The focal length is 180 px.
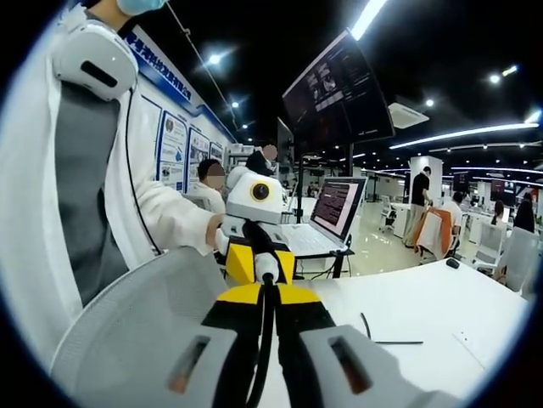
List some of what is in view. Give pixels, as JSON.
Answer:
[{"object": "gland", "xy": [265, 268]}, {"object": "cable", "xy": [265, 326]}]

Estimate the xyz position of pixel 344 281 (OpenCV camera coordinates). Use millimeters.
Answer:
(273, 288, 586)

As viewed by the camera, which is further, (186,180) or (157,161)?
(186,180)

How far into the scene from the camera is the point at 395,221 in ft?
10.92

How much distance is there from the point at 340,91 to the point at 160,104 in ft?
7.02

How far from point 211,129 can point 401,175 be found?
18.371 feet

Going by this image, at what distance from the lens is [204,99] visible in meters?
2.86

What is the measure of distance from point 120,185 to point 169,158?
212.1cm

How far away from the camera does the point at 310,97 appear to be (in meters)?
0.62

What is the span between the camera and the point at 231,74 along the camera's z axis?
92.08 inches

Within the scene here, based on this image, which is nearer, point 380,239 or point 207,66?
point 207,66

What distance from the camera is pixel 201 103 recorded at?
8.902 ft

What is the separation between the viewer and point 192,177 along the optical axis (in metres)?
2.59

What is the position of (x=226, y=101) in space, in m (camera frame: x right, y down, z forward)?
(-0.899, -2.103, 3.140)

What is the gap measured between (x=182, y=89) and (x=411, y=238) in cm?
465.6

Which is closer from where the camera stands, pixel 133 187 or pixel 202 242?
pixel 133 187

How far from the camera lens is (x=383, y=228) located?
12.327ft

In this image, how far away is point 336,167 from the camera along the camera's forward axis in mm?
3848
